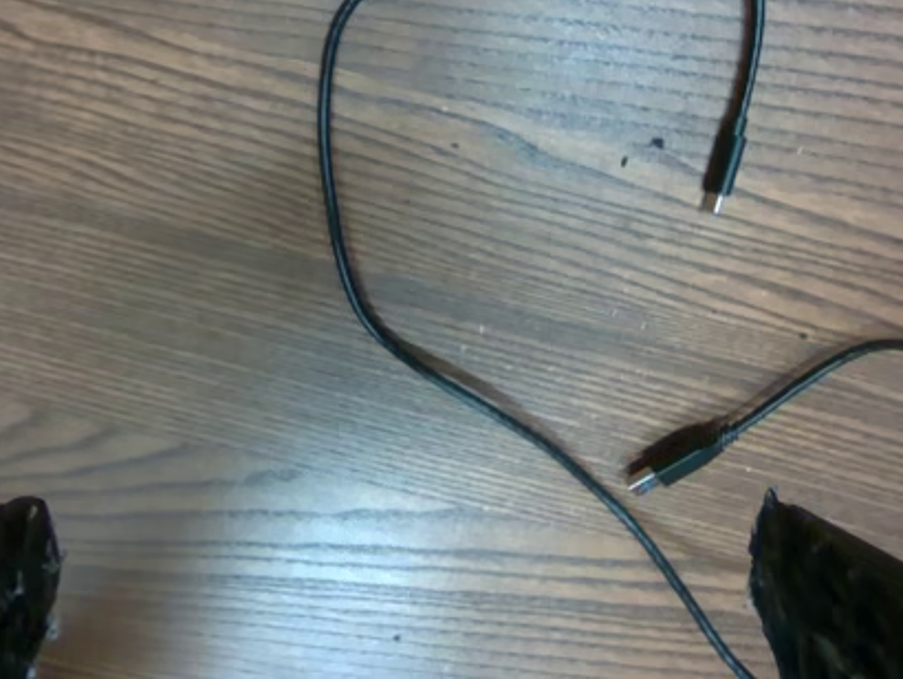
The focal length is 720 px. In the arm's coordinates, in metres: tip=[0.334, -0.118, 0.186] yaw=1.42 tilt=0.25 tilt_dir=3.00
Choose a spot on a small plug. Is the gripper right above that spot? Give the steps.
Small plug: pixel (681, 455)
Where the gripper would land: (411, 270)
Gap right in the picture ≈ 0.111 m
Gap up in the picture ≈ -0.074 m
Picture right, in the arm's axes = (cos(yaw), sin(yaw)) = (cos(1.42), sin(1.42)) = (0.150, 0.989)
Picture up, in the arm's axes = (-sin(yaw), cos(yaw)) = (-0.989, 0.150)
Move = gap right × picture right + gap up × picture up = 0.111 × (0.150, 0.989) + (-0.074) × (-0.989, 0.150) = (0.090, 0.099) m
New position = tip + move = (0.334, -0.118) + (0.090, 0.099) = (0.424, -0.019) m
Length of the move = √(0.090² + 0.099²) = 0.134 m
Lined up (within 0.02 m)? 0.134 ≥ 0.02, so no
